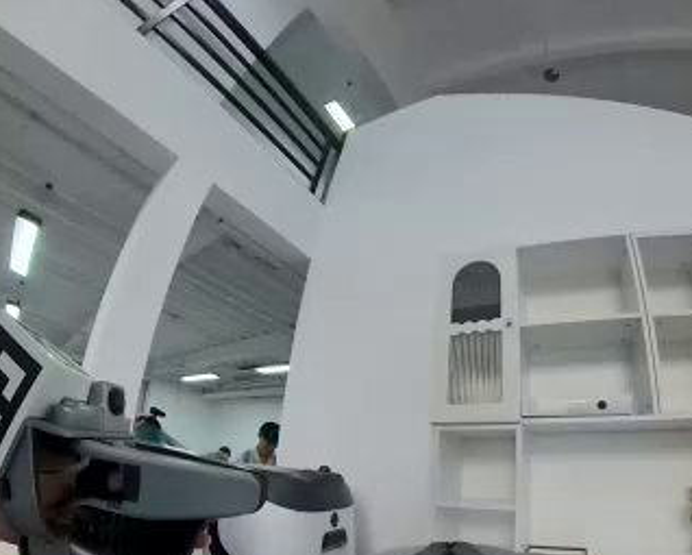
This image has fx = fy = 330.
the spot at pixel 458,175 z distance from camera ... 183.2 centimeters.
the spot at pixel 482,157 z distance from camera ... 180.2 centimeters.
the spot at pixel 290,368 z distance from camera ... 185.7 centimeters.
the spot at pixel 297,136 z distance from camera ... 276.9 centimeters.
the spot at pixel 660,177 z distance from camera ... 111.2 centimeters.
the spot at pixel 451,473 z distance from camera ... 92.6 centimeters.
